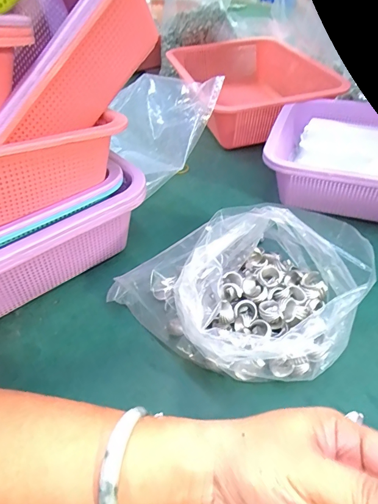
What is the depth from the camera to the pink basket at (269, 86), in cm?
69.8
